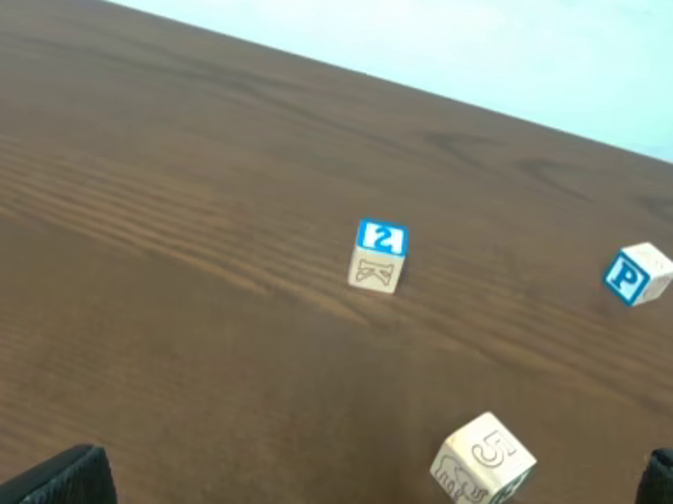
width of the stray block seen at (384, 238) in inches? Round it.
around 1 in
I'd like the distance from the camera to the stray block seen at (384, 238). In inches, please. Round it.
around 13 in
